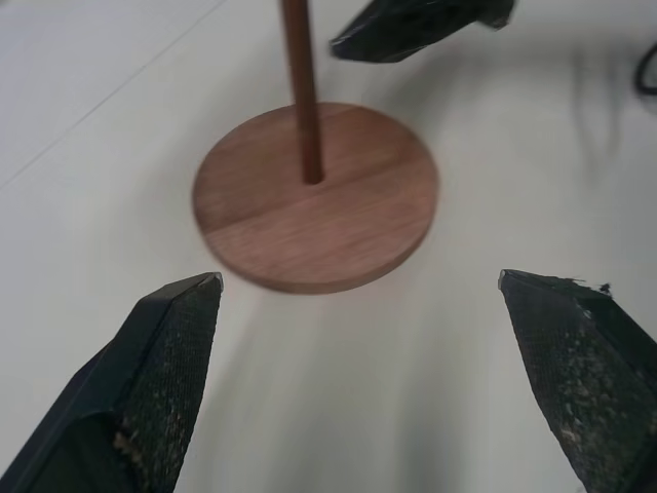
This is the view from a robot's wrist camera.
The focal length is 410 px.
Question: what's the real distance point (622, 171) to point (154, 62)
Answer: 34.9 centimetres

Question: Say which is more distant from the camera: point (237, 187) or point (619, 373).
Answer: point (237, 187)

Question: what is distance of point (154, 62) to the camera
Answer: 33.3 centimetres

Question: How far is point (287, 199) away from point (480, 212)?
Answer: 10.6 centimetres

